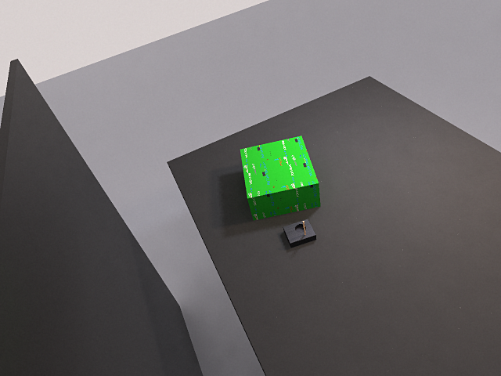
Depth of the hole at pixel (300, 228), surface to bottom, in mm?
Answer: 13
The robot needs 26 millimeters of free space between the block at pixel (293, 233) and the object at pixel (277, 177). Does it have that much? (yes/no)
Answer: yes
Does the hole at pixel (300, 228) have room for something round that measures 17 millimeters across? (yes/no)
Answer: yes
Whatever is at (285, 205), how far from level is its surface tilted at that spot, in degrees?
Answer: 90
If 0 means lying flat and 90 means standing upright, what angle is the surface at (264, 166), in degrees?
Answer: 0
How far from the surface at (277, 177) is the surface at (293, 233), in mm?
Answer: 174
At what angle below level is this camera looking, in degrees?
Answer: 43
